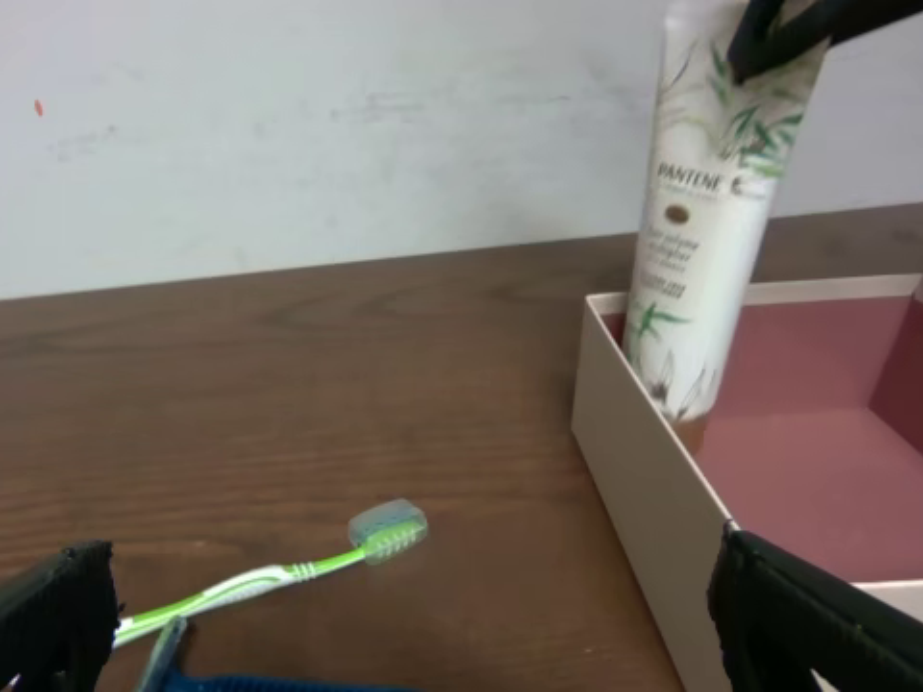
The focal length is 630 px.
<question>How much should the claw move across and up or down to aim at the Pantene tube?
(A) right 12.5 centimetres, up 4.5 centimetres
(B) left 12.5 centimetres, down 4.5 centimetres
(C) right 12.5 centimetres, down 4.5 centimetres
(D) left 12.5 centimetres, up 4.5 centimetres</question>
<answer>A</answer>
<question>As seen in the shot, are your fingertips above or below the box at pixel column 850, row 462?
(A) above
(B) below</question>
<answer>B</answer>
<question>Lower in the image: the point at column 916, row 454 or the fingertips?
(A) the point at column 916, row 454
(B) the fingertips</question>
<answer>B</answer>
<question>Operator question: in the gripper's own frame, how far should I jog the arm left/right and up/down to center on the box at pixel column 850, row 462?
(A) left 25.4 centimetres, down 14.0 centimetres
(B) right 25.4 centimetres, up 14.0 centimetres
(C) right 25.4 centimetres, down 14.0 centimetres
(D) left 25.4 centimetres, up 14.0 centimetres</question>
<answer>C</answer>
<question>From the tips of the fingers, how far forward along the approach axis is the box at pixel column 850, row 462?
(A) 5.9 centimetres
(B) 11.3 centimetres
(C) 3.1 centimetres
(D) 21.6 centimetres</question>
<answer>D</answer>
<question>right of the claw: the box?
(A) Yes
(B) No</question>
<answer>A</answer>
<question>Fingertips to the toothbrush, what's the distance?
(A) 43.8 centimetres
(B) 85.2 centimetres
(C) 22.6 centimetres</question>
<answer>C</answer>
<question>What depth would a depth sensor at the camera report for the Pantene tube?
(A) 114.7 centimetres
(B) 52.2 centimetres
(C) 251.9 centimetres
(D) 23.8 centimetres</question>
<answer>D</answer>
